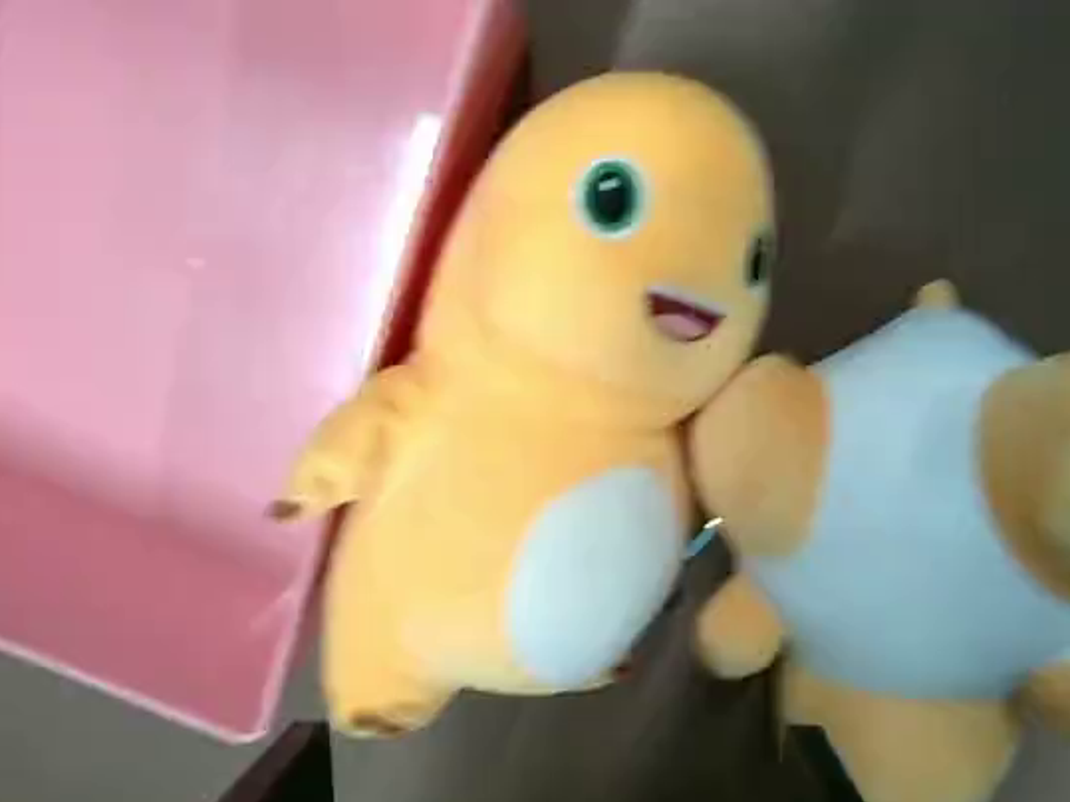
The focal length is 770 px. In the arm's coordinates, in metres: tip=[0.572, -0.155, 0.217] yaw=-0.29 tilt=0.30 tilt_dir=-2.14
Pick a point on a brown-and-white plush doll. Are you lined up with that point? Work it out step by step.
Brown-and-white plush doll: pixel (937, 538)
Going straight down, the gripper lands at: (610, 507)
Gap right in the picture ≈ 0.105 m
Gap up in the picture ≈ -0.007 m
Picture right, in the arm's axes = (cos(yaw), sin(yaw)) = (cos(-0.29), sin(-0.29)) = (0.958, -0.286)
Picture up, in the arm's axes = (-sin(yaw), cos(yaw)) = (0.286, 0.958)
Move = gap right × picture right + gap up × picture up = 0.105 × (0.958, -0.286) + (-0.007) × (0.286, 0.958) = (0.099, -0.037) m
Goal = tip + move = (0.572, -0.155) + (0.099, -0.037) = (0.671, -0.192) m
Distance to move = √(0.099² + (-0.037)²) = 0.106 m
Lined up (within 0.02 m)? 0.106 ≥ 0.02, so no
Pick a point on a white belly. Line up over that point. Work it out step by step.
White belly: pixel (596, 580)
Going straight down, the gripper lands at: (610, 507)
Gap right in the picture ≈ -0.004 m
Gap up in the picture ≈ -0.024 m
Picture right, in the arm's axes = (cos(yaw), sin(yaw)) = (cos(-0.29), sin(-0.29)) = (0.958, -0.286)
Picture up, in the arm's axes = (-sin(yaw), cos(yaw)) = (0.286, 0.958)
Move = gap right × picture right + gap up × picture up = -0.004 × (0.958, -0.286) + (-0.024) × (0.286, 0.958) = (-0.011, -0.022) m
Goal = tip + move = (0.572, -0.155) + (-0.011, -0.022) = (0.561, -0.177) m
Distance to move = √((-0.011)² + (-0.022)²) = 0.025 m
Already lined up (within 0.02 m)? 0.025 ≥ 0.02, so no
